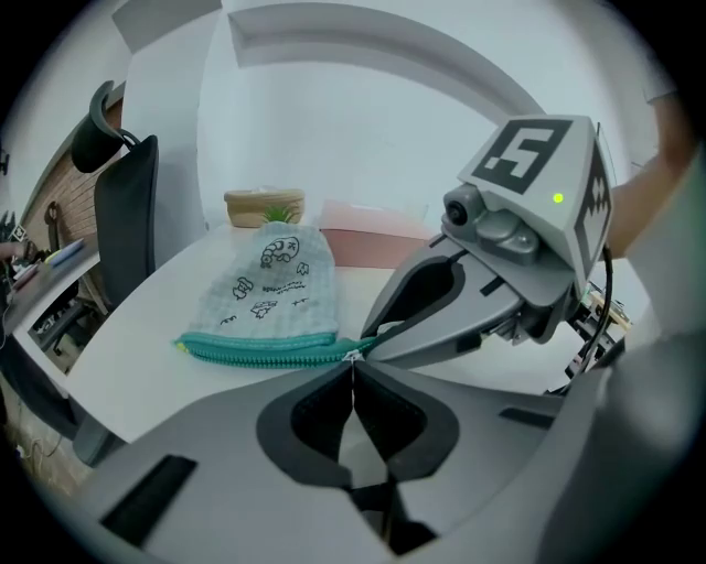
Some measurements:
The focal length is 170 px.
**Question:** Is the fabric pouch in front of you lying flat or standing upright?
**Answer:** The fabric pouch is lying flat.

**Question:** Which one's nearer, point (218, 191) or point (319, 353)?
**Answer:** Point (319, 353)

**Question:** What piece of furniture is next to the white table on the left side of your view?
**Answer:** A black office chair is next to the white table on the left.

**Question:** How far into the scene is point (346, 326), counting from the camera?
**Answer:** Around 0.16 metres

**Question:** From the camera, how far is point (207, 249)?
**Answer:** Around 0.27 metres

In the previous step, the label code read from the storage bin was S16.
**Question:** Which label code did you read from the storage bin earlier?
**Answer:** The label code read from the storage bin was S16.

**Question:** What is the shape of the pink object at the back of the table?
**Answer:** The pink object is rectangular, like a box.

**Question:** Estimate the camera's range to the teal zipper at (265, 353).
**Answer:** Around 0.11 metres

